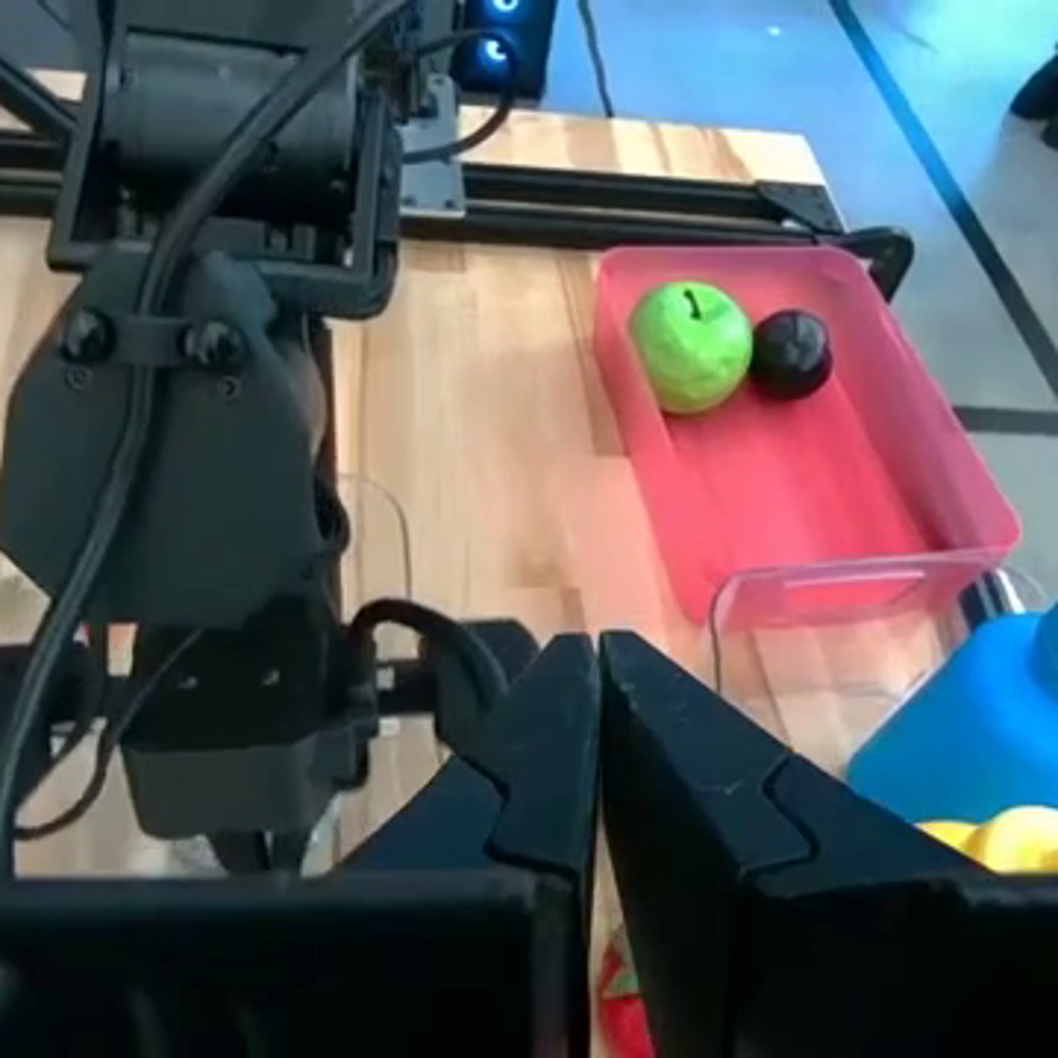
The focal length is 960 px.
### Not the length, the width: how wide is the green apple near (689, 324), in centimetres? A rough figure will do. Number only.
7

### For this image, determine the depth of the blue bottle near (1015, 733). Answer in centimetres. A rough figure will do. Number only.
36

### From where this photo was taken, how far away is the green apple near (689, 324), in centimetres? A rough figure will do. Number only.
57

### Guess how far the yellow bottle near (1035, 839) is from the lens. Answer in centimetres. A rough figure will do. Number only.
28

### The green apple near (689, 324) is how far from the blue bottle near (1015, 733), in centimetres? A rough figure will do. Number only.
30

